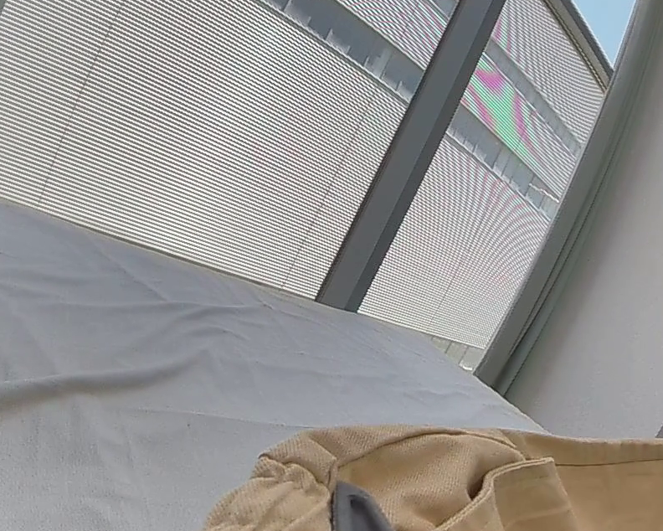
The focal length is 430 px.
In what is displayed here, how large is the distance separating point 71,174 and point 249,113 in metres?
0.520

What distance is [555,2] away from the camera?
5.465 ft

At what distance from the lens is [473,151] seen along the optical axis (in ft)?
5.392

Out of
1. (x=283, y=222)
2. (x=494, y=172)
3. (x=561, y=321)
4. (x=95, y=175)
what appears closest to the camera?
(x=95, y=175)

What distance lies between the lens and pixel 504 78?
1.624 m

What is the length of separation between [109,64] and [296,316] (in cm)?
80.9

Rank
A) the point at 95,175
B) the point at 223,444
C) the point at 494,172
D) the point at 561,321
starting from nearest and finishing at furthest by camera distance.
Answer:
the point at 223,444 → the point at 95,175 → the point at 494,172 → the point at 561,321

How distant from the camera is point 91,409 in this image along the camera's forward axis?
1.347 feet

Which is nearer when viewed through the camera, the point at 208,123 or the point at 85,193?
the point at 85,193

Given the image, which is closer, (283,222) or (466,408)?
(466,408)

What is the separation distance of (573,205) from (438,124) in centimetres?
93.4

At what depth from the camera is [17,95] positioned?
0.839m

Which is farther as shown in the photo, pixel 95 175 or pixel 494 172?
pixel 494 172

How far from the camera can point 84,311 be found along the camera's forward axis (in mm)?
596

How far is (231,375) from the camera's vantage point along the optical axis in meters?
0.654

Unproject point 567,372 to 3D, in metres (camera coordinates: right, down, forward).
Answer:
(1.128, 0.506, 1.896)

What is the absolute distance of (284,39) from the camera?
1.173 metres

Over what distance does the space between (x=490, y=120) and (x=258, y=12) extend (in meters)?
1.006

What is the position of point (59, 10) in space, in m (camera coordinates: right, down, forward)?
(-0.638, -0.605, 0.820)

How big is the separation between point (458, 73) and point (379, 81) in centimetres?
29.1

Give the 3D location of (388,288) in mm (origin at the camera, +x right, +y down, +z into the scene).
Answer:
(218, 87, 1640)

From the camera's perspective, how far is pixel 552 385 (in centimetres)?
192.5

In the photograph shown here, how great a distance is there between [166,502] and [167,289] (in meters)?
0.575
